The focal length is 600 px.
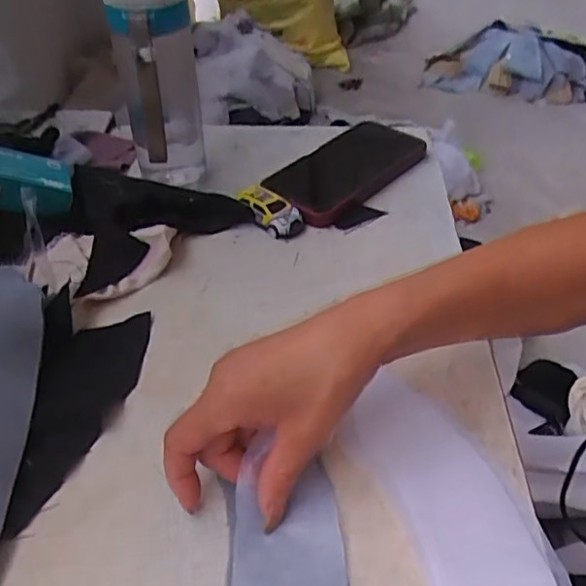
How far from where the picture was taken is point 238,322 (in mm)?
429

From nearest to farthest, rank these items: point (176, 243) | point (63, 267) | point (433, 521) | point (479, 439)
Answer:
1. point (433, 521)
2. point (479, 439)
3. point (63, 267)
4. point (176, 243)

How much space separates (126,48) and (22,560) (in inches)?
13.95

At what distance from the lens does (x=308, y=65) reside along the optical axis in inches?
67.21

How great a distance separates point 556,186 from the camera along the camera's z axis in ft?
4.443

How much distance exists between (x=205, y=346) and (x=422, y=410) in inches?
5.99

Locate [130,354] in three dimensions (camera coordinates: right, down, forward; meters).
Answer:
(-0.109, 0.041, 0.402)

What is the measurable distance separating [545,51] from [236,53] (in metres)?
0.841

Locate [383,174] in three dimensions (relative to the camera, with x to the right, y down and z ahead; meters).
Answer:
(0.083, -0.109, 0.550)

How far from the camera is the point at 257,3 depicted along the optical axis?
169.1 centimetres

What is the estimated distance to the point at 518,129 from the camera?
4.653 feet

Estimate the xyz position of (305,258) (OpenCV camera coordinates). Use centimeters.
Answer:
(1.0, -2.8, 48.0)

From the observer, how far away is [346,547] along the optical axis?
30.4 centimetres

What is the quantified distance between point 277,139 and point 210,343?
287 millimetres

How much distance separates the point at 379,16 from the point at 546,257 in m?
1.942

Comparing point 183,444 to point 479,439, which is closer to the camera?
point 183,444

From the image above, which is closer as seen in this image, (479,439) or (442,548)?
(442,548)

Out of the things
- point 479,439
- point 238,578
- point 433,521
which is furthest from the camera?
point 479,439

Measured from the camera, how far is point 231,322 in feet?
1.410

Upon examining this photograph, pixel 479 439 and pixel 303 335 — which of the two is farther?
pixel 479 439

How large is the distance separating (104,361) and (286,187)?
267 millimetres

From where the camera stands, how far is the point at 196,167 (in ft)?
1.848

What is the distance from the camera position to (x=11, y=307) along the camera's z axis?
0.383m
